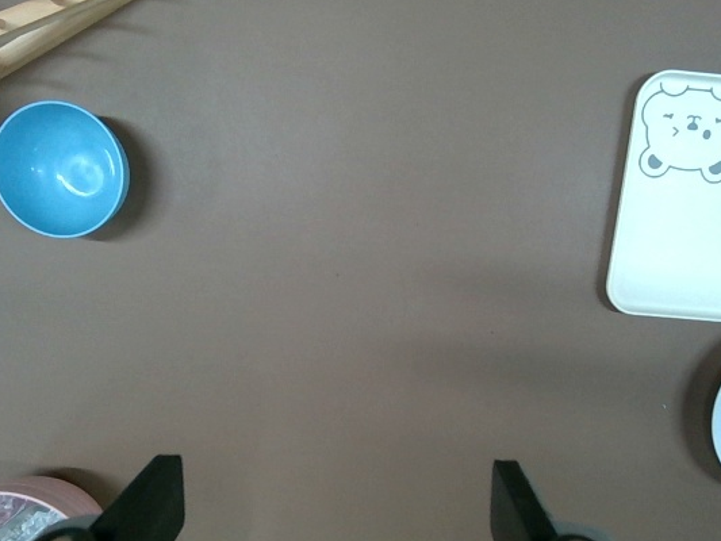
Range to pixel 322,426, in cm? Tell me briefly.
Around 61.8 cm.
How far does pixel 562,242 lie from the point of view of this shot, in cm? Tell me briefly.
It's about 58.9 cm away.
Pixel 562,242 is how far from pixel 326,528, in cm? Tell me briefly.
I'd say 44.4 cm.
